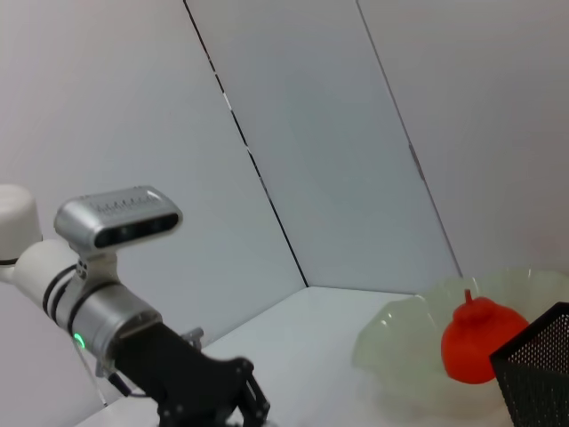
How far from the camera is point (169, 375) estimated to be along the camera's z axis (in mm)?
407

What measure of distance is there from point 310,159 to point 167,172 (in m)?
0.257

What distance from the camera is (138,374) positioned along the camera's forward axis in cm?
41.6

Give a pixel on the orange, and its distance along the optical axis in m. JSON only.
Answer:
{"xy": [476, 342], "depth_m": 0.479}

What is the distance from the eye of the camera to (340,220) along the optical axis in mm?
857

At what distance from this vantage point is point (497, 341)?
18.59 inches

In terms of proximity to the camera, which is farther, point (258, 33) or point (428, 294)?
point (258, 33)

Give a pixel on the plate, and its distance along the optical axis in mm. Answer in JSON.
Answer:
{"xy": [400, 342], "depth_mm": 581}

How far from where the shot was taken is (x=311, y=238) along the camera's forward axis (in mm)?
960

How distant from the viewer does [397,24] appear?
59.9 centimetres

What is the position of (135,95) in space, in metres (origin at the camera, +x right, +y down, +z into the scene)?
(-0.260, -0.200, 0.910)

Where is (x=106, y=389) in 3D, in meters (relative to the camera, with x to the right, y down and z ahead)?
(-0.295, 0.279, 0.870)

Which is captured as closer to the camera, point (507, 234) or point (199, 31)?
point (507, 234)

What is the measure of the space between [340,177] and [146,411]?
43.8 centimetres

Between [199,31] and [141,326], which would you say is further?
[199,31]

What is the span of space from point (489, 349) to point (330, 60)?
420 mm

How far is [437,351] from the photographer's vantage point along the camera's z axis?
1.885ft

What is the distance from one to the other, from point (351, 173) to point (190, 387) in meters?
0.456

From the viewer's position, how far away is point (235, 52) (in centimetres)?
89.4
